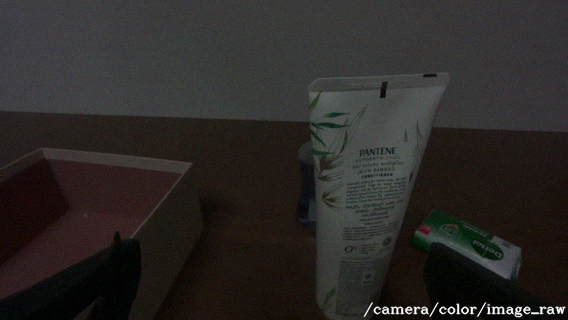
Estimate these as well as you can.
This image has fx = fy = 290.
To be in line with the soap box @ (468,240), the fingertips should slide 7.3 inches right.
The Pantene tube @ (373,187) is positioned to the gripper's right.
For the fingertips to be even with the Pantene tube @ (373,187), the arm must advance 2.9 inches.
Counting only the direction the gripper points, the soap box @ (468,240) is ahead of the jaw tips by 6.2 inches.
